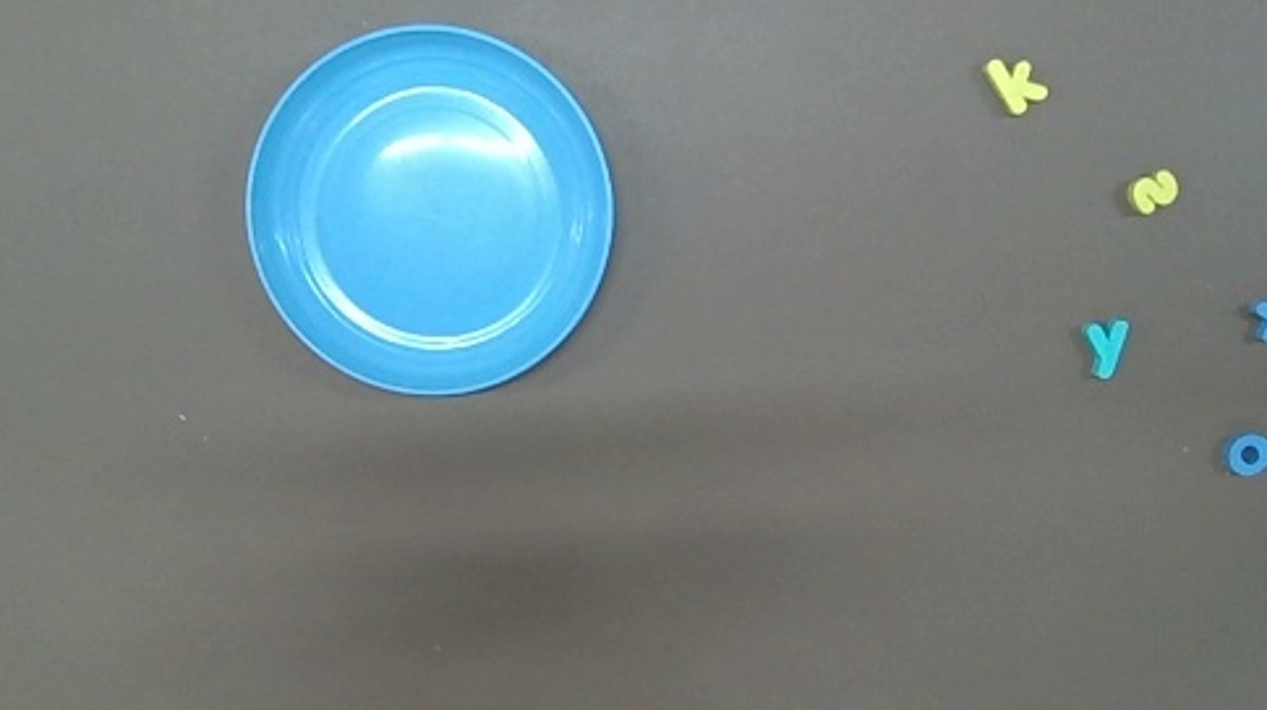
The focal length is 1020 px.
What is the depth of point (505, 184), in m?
0.56
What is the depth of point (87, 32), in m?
0.56
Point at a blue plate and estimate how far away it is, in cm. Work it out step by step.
Pixel: (432, 194)
Endpoints: (431, 27), (431, 392)
Apparent span = 392 − 27 = 365 px
Real span ≈ 19.8 cm
Distance from the camera = focal length × real span ÷ apparent span = 1020 × 19.8 ÷ 365 = 55.3 cm
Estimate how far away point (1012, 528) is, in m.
0.60
